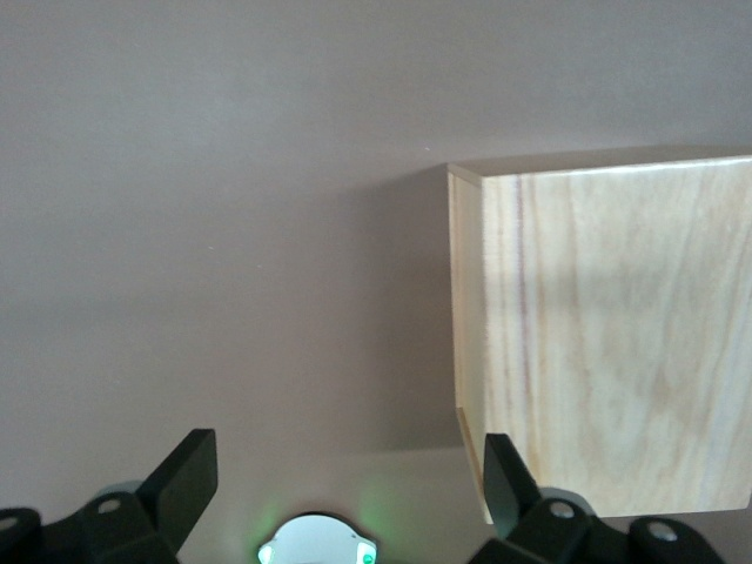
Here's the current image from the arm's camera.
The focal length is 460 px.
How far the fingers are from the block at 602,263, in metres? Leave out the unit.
0.294

